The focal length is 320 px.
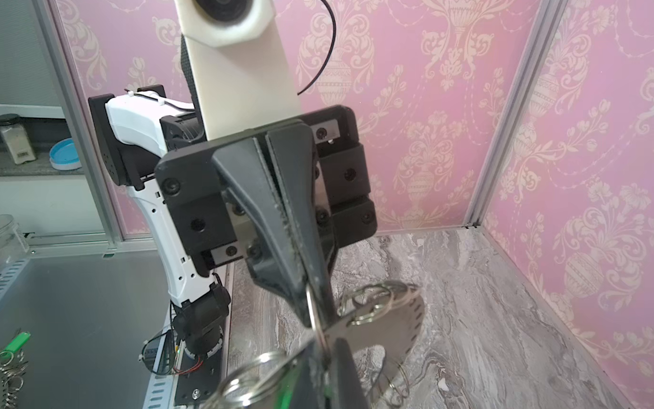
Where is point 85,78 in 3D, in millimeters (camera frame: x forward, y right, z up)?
(629, -488, 239)

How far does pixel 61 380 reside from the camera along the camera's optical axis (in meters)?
0.57

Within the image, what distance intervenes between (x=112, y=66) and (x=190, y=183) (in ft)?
2.14

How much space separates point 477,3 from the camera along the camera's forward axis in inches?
26.67

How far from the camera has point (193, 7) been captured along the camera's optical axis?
0.12 metres

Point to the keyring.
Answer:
(388,335)

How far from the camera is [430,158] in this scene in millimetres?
885

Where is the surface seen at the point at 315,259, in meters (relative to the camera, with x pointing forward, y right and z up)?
(0.098, -0.004, -0.015)

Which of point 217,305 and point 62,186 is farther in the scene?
point 62,186

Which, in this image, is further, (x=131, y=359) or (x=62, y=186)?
(x=62, y=186)

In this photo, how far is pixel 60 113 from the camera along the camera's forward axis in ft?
2.50

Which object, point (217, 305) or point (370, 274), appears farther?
point (370, 274)

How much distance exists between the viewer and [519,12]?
703mm

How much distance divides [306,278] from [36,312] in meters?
0.83

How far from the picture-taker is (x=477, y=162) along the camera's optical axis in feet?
3.03

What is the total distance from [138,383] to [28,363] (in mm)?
204

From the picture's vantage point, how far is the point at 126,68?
2.070 feet

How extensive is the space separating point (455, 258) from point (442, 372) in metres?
0.32
